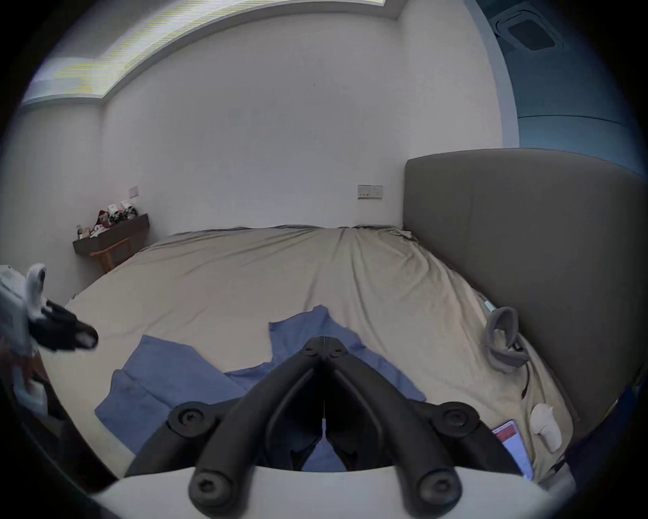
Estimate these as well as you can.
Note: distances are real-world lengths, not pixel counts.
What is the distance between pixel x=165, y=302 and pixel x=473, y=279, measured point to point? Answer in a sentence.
distance from pixel x=165, y=302 to pixel x=473, y=279 is roughly 1.086 meters

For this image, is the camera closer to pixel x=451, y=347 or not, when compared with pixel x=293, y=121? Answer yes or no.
Yes

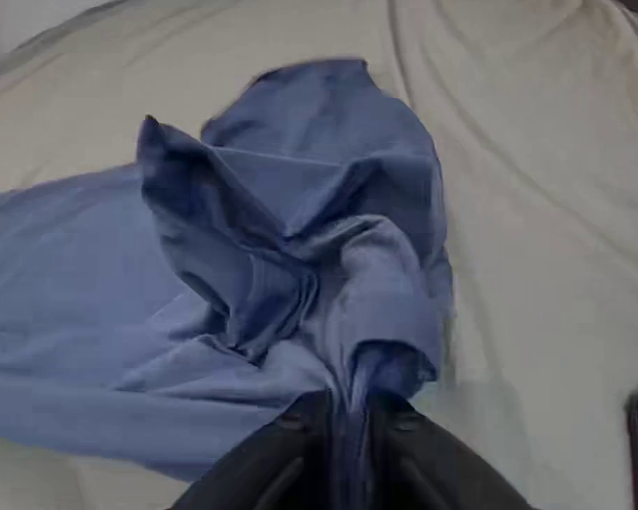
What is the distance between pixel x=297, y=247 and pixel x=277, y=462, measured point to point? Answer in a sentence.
distance from pixel x=297, y=247 to pixel x=277, y=462 is roughly 0.156 meters

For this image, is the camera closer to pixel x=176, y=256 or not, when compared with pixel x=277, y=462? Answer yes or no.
No

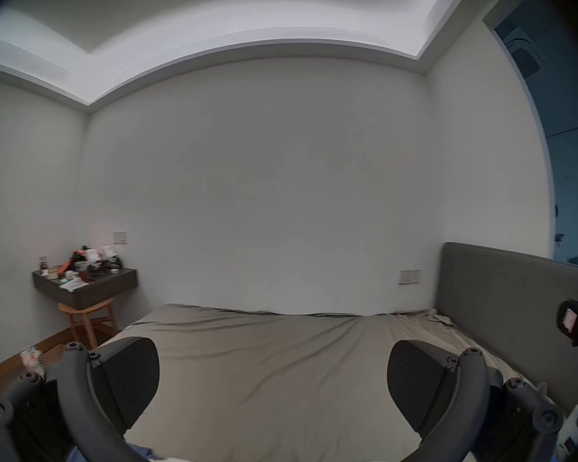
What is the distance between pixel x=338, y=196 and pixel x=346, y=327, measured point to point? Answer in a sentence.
distance from pixel x=338, y=196 to pixel x=346, y=327 is roughly 0.774 meters

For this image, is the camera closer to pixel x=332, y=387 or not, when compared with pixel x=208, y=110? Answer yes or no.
Yes

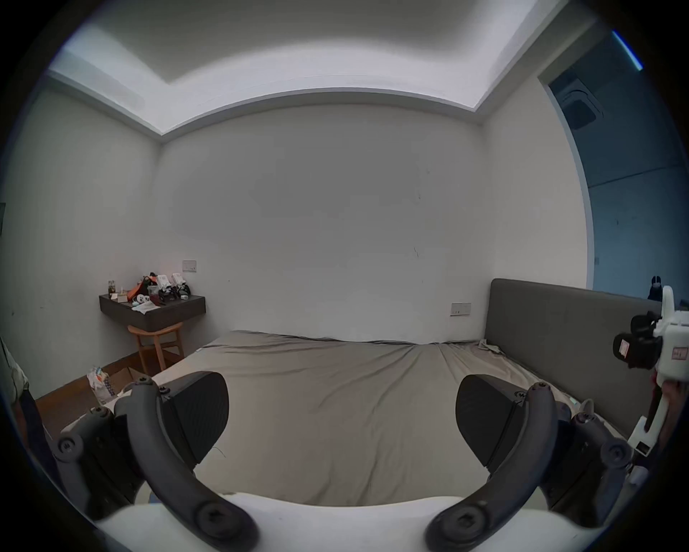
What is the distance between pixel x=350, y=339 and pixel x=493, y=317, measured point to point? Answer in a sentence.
distance from pixel x=350, y=339 to pixel x=493, y=317 is roughly 1.074 meters

